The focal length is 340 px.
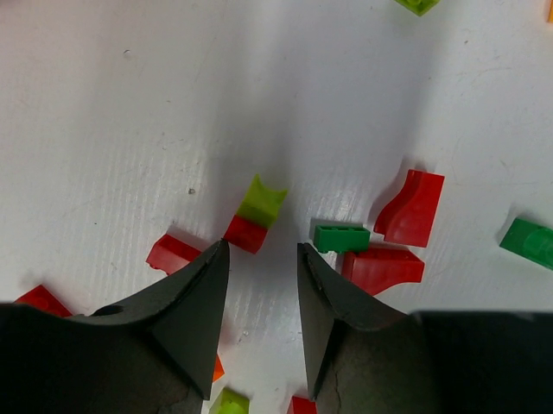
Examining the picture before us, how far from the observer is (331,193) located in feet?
0.509

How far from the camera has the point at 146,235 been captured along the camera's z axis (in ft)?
0.516

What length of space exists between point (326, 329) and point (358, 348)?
0.073 ft

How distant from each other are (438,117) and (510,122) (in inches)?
1.30

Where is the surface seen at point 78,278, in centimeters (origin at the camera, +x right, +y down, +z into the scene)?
(-9.5, 3.3, 16.1)

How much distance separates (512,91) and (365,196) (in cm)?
7.9

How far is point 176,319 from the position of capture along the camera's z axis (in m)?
0.075

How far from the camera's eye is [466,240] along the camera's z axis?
0.161 m

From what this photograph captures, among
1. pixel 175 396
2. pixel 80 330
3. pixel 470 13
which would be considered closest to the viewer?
pixel 80 330

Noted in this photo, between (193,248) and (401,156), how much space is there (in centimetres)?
10.4

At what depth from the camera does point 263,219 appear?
0.502ft

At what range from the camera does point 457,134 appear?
0.151m

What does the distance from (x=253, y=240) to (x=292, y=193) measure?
0.028 m

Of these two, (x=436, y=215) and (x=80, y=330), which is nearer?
(x=80, y=330)

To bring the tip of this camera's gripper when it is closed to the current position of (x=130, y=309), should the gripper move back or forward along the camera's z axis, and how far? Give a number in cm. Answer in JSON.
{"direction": "back", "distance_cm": 7.4}

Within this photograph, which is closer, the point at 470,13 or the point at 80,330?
the point at 80,330

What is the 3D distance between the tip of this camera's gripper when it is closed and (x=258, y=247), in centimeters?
0.4

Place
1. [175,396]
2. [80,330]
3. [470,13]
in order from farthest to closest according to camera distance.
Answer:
[470,13], [175,396], [80,330]

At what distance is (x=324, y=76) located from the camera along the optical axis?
0.476ft

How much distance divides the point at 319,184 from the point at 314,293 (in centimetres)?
7.2

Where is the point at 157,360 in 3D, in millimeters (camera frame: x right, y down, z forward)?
(-22, 29, 63)

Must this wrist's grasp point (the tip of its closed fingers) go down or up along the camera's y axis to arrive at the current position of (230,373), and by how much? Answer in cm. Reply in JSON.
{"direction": "down", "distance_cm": 6.7}

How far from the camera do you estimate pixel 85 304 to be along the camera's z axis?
163 mm

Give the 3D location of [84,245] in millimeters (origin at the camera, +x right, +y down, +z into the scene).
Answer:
(-90, 17, 158)

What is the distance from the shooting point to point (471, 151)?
6.00 inches

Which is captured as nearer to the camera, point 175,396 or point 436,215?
point 175,396

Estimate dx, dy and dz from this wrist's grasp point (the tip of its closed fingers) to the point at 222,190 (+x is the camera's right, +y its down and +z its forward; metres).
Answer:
(-0.018, -0.026, 0.005)
